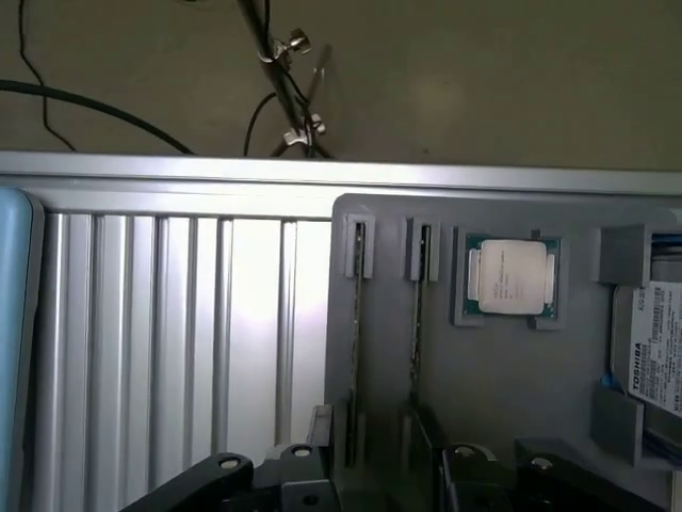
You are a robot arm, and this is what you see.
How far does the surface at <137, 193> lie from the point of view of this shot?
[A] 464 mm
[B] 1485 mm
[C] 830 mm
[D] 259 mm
[D] 259 mm
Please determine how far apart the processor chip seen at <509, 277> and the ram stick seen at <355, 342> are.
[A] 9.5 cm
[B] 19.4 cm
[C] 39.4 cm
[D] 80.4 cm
[A] 9.5 cm
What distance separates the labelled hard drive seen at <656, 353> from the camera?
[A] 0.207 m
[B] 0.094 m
[A] 0.207 m
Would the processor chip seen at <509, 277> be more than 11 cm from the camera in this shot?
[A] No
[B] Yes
[B] Yes
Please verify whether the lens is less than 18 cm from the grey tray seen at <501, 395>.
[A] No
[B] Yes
[A] No
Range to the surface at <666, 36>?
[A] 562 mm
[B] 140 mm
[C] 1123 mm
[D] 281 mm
[C] 1123 mm
